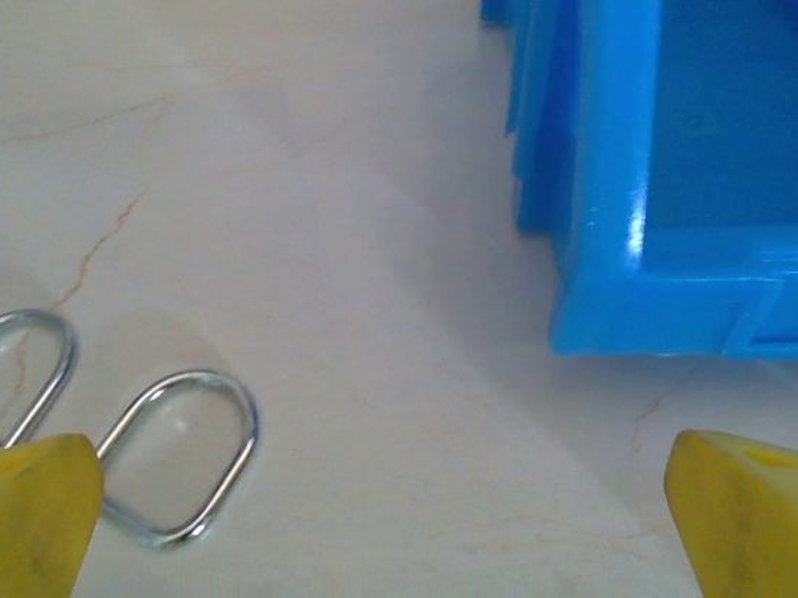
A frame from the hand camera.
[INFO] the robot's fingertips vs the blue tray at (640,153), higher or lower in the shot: lower
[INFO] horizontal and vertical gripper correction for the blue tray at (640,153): 5 cm right; 4 cm up
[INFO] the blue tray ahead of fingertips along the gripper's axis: 5 cm
